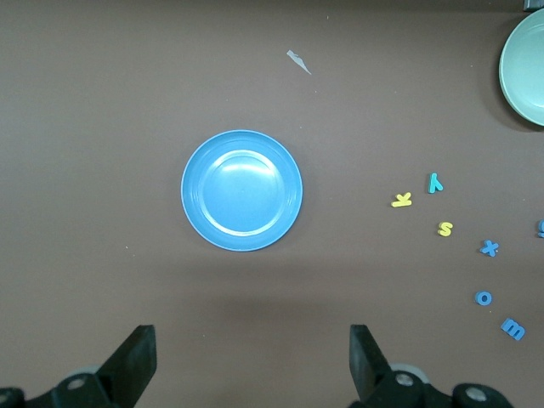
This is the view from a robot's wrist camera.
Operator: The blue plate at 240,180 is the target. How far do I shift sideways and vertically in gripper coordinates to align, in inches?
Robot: Left: 1.8 inches, up: 2.9 inches
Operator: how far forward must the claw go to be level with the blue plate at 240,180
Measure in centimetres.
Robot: 39.8 centimetres
